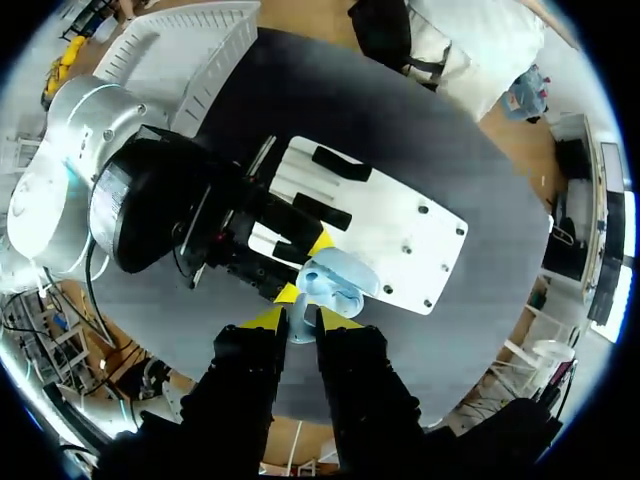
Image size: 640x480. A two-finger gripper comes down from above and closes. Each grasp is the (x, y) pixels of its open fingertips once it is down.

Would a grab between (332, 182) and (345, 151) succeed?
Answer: Yes

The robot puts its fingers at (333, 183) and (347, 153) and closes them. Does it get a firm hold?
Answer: Yes

